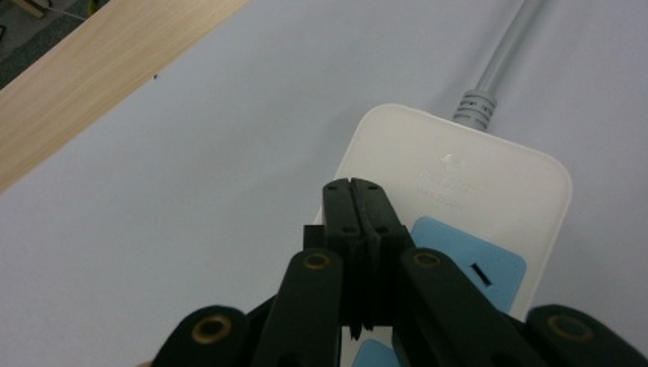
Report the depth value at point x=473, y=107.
0.120 meters
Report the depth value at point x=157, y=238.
0.166 meters
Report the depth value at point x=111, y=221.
0.174 meters
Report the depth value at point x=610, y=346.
0.052 meters
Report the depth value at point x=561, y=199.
0.101 meters
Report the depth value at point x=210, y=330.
0.057 meters
